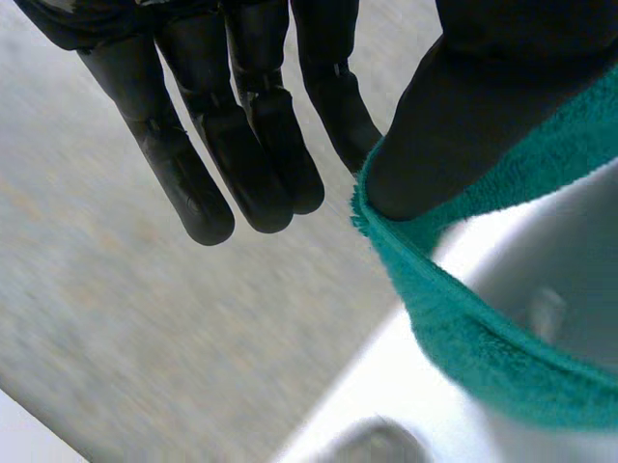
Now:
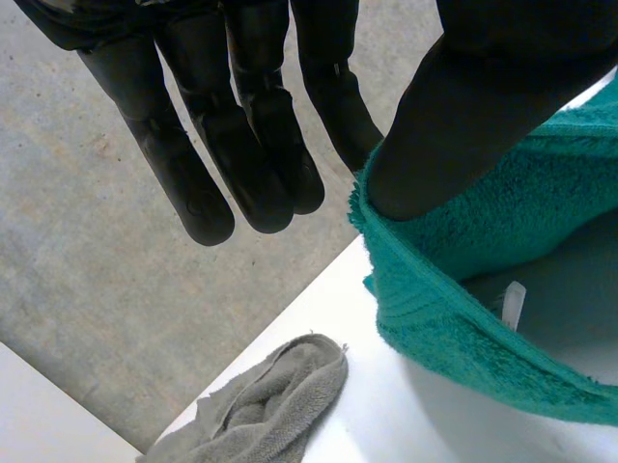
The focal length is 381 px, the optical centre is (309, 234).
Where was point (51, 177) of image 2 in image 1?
[102, 266]
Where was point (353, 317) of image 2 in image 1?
[423, 397]
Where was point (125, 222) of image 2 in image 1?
[172, 302]
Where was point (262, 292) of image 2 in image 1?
[315, 363]
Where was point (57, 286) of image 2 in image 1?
[110, 374]
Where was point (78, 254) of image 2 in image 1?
[129, 339]
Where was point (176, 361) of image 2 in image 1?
[231, 445]
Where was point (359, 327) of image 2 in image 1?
[433, 410]
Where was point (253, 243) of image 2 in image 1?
[301, 312]
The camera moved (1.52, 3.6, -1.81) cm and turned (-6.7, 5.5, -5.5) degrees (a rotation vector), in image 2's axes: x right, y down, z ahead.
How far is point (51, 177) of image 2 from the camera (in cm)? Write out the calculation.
In image 1: (102, 266)
Lens distortion: small
With the camera's turn undone = (102, 266) rotated by (6.7, -5.5, 5.5) degrees = (52, 199)
Disparity in y = 199 - 177 = 22 px
Pixels from centre = 199 - 234 = -35 px
Depth = (focal length · move down - pixels from centre · move ahead) / disparity = (381 · 3.6 - (-35) · (-1.81)) / 22 = (1371.6 - 63.35) / 22 = 1308.25 / 22 = 59.5 cm
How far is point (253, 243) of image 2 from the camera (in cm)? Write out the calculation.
In image 1: (301, 312)
Lens distortion: small
With the camera's turn undone = (301, 312) rotated by (6.7, -5.5, 5.5) degrees = (259, 264)
Disparity in y = 264 - 243 = 21 px
Pixels from centre = 264 - 234 = 30 px
Depth = (focal length · move down - pixels from centre · move ahead) / disparity = (381 · 3.6 - 30 · (-1.81)) / 21 = (1371.6 - (-54.3)) / 21 = 1425.9 / 21 = 67.9 cm
